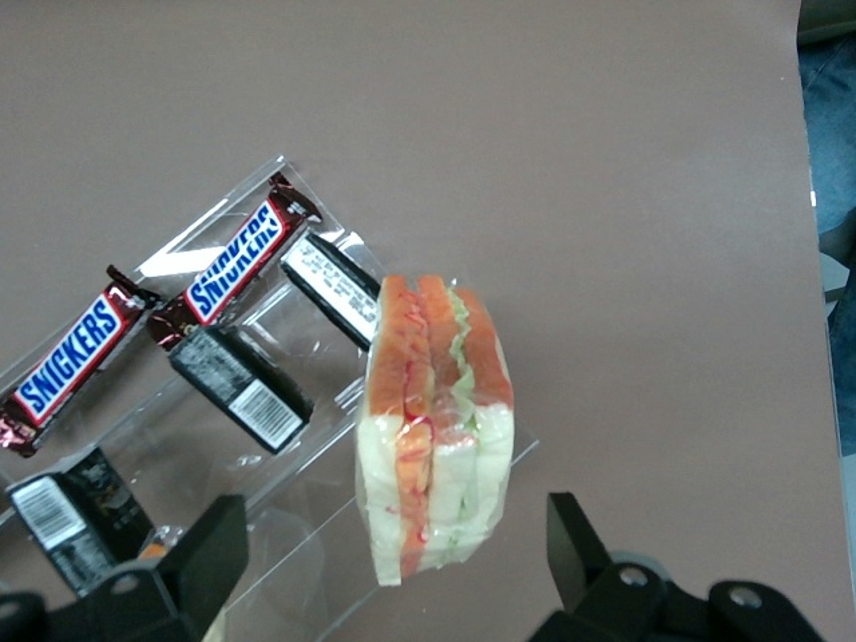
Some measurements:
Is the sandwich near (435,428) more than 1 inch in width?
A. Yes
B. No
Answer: A
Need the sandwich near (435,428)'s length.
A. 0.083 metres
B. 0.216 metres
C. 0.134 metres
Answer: C
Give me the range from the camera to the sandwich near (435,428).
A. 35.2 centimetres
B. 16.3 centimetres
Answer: B
